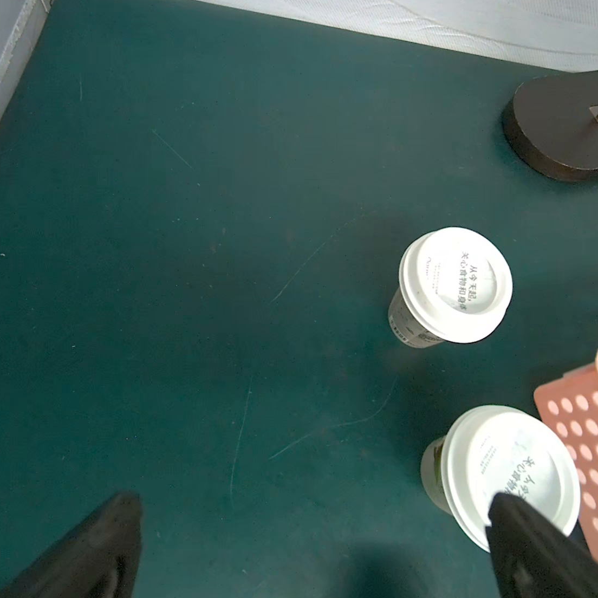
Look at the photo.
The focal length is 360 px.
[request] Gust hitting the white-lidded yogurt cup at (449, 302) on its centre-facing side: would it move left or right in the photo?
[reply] right
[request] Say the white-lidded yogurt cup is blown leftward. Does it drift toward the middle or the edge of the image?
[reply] the middle
